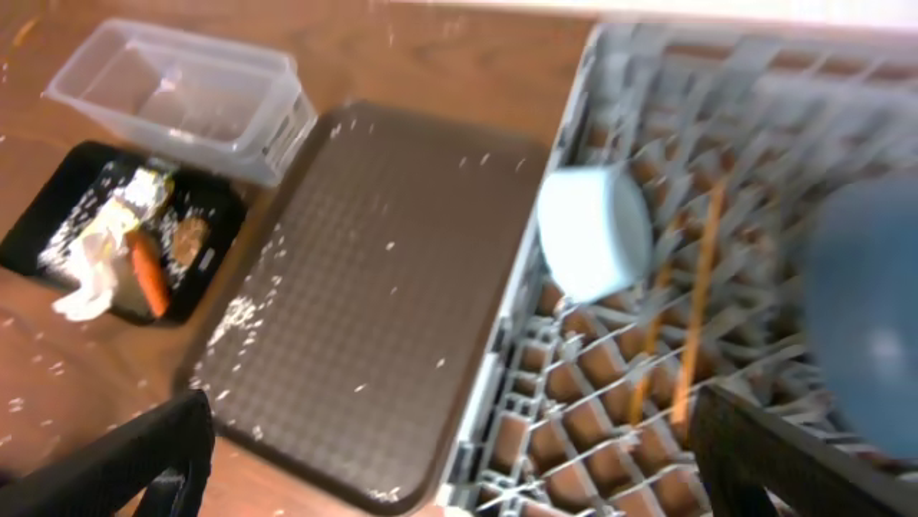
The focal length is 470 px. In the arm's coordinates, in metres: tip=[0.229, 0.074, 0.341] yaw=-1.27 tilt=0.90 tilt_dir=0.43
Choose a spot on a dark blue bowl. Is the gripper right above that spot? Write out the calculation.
Dark blue bowl: pixel (861, 316)
Where the gripper would land: (521, 471)
Error right in the image ~ 0.213 m
Error up in the image ~ 0.080 m
Image right, in the arm's axes = (cos(yaw), sin(yaw)) = (cos(-1.27), sin(-1.27)) = (0.296, -0.955)
Image up, in the arm's axes = (-sin(yaw), cos(yaw)) = (0.955, 0.296)
Move = error right * image right + error up * image up = 0.213 * (0.296, -0.955) + 0.080 * (0.955, 0.296) = (0.139, -0.180) m
New position = tip + move = (0.229, 0.074) + (0.139, -0.180) = (0.368, -0.106) m
Distance to move = sqrt(0.139**2 + (-0.180)**2) = 0.227 m
Lined up (within 0.02 m)? 0.227 >= 0.02, so no
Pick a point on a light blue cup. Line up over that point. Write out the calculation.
Light blue cup: pixel (595, 230)
Where the gripper would land: (521, 471)
Error right in the image ~ 0.070 m
Error up in the image ~ 0.162 m
Image right, in the arm's axes = (cos(yaw), sin(yaw)) = (cos(-1.27), sin(-1.27)) = (0.296, -0.955)
Image up, in the arm's axes = (-sin(yaw), cos(yaw)) = (0.955, 0.296)
Move = error right * image right + error up * image up = 0.070 * (0.296, -0.955) + 0.162 * (0.955, 0.296) = (0.175, -0.019) m
New position = tip + move = (0.229, 0.074) + (0.175, -0.019) = (0.404, 0.055) m
Distance to move = sqrt(0.175**2 + (-0.019)**2) = 0.176 m
Lined up already (within 0.02 m)? 0.176 >= 0.02, so no
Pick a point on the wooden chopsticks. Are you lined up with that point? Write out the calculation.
Wooden chopsticks: pixel (703, 302)
Where the gripper would land: (521, 471)
Error right in the image ~ 0.172 m
Error up in the image ~ 0.138 m
Image right, in the arm's axes = (cos(yaw), sin(yaw)) = (cos(-1.27), sin(-1.27)) = (0.296, -0.955)
Image up, in the arm's axes = (-sin(yaw), cos(yaw)) = (0.955, 0.296)
Move = error right * image right + error up * image up = 0.172 * (0.296, -0.955) + 0.138 * (0.955, 0.296) = (0.183, -0.123) m
New position = tip + move = (0.229, 0.074) + (0.183, -0.123) = (0.412, -0.049) m
Distance to move = sqrt(0.183**2 + (-0.123)**2) = 0.220 m
Lined up (within 0.02 m)? 0.220 >= 0.02, so no
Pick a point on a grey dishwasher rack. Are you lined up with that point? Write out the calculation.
Grey dishwasher rack: pixel (574, 115)
Where the gripper would land: (521, 471)
Error right in the image ~ 0.070 m
Error up in the image ~ 0.301 m
Image right, in the arm's axes = (cos(yaw), sin(yaw)) = (cos(-1.27), sin(-1.27)) = (0.296, -0.955)
Image up, in the arm's axes = (-sin(yaw), cos(yaw)) = (0.955, 0.296)
Move = error right * image right + error up * image up = 0.070 * (0.296, -0.955) + 0.301 * (0.955, 0.296) = (0.308, 0.022) m
New position = tip + move = (0.229, 0.074) + (0.308, 0.022) = (0.537, 0.096) m
Distance to move = sqrt(0.308**2 + 0.022**2) = 0.309 m
Lined up (within 0.02 m)? 0.309 >= 0.02, so no
